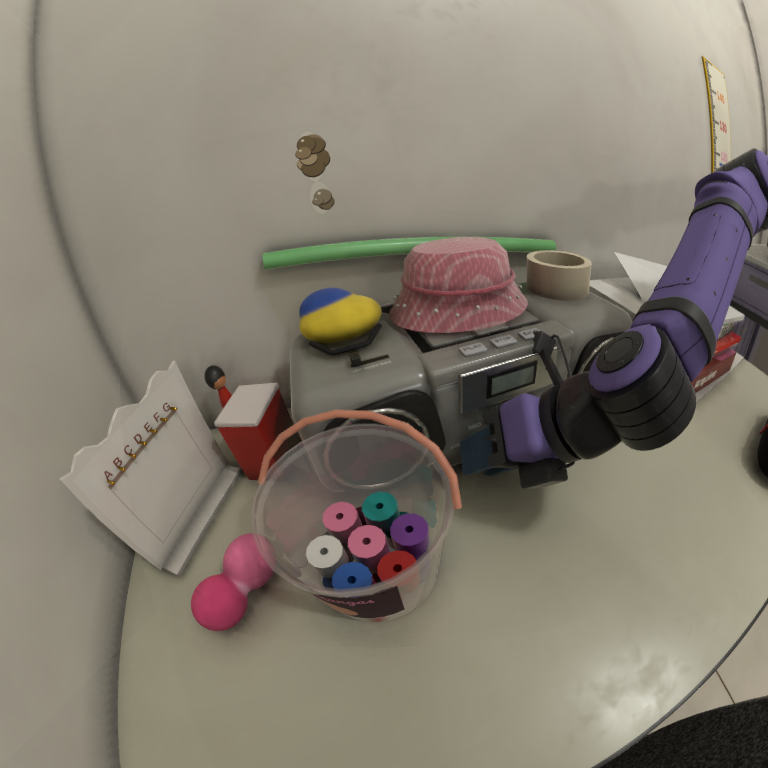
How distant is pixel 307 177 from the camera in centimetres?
37.9

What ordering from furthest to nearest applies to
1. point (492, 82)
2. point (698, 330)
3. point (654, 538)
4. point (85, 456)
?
1. point (492, 82)
2. point (654, 538)
3. point (85, 456)
4. point (698, 330)

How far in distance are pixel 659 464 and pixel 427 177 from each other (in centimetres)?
50.5

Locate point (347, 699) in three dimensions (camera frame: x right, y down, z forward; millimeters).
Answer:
(-31, 268, 194)

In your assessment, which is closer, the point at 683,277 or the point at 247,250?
the point at 683,277

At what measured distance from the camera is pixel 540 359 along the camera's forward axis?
327 millimetres

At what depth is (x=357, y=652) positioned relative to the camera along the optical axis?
0.232 meters

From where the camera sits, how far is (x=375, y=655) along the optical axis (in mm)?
228

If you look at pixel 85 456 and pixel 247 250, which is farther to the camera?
pixel 247 250

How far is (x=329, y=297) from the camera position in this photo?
0.370m

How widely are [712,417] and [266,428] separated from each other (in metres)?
0.665

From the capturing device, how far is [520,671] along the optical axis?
0.192 m

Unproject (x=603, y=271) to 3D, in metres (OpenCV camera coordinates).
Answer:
(0.463, -0.237, 0.576)

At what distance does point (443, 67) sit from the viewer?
0.322 metres

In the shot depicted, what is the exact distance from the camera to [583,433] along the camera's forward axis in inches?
8.94

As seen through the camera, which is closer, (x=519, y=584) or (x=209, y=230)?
(x=519, y=584)

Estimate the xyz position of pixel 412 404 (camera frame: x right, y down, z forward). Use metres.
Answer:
(0.027, 0.019, 0.314)

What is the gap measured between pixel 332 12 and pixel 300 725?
0.791 metres

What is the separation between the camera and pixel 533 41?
0.301m

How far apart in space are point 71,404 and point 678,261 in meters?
0.702

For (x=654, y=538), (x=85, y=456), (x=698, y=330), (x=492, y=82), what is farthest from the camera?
(x=492, y=82)

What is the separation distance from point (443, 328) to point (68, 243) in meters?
0.556

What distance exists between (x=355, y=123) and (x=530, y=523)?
0.534 m
